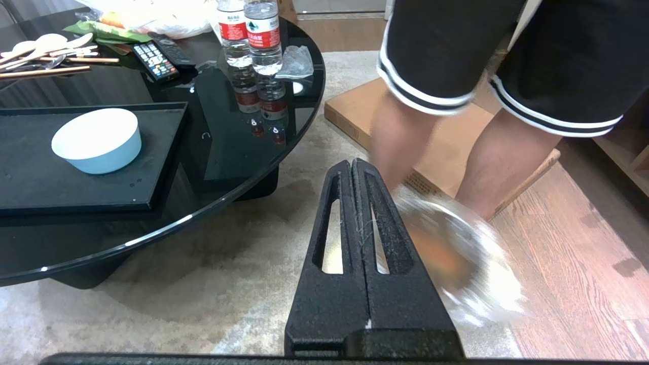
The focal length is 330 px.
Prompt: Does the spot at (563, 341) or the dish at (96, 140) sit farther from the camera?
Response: spot at (563, 341)

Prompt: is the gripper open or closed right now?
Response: it looks closed

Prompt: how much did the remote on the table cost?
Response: can't tell from the photo

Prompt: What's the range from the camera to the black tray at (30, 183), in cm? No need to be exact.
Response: 48

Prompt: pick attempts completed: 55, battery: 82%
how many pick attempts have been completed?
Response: 55 pick attempts have been completed.

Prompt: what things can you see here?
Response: a bowl, black tray, glossy black table, water bottles, remote, utensils, cardboard box, someone's legs and a gripper

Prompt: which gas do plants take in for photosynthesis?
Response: carbon dioxide

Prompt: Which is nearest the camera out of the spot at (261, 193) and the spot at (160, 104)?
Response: spot at (160, 104)

